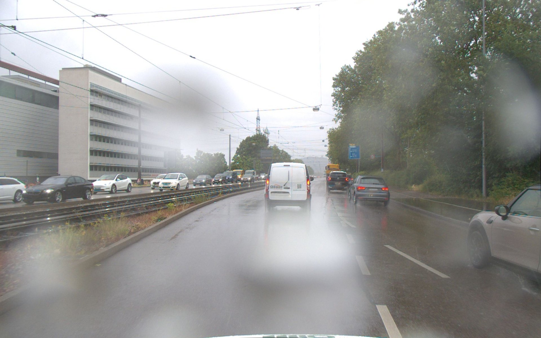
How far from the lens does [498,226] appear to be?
6.98 metres

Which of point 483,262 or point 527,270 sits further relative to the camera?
point 483,262

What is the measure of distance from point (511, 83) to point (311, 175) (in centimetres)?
1032

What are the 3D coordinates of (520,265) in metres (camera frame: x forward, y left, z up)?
(6.44, -3.47, -1.33)

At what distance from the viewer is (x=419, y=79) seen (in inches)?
1124

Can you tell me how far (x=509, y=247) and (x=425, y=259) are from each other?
72.9 inches

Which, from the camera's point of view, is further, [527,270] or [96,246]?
[96,246]

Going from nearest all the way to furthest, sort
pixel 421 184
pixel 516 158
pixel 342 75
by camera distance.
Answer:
pixel 516 158, pixel 421 184, pixel 342 75

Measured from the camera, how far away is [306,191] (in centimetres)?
1623

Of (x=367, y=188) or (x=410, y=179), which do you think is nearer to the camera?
(x=367, y=188)

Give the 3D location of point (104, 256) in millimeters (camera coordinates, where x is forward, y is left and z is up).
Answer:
(7428, 2779, -1398)

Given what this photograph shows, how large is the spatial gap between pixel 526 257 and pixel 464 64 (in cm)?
2609

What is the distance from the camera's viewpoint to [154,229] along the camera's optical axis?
35.4 ft

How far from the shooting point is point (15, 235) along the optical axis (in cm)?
1298

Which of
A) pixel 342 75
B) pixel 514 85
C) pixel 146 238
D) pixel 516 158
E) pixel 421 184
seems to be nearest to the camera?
pixel 146 238

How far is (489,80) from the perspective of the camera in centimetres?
2126

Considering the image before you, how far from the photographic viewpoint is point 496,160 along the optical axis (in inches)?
963

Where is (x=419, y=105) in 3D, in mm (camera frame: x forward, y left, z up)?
(28286, -8998, 3622)

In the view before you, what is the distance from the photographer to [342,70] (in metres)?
54.9

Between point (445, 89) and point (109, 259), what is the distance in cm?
2446

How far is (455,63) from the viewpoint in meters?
28.5

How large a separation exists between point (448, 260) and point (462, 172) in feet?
67.5

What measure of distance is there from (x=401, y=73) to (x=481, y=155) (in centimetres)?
958
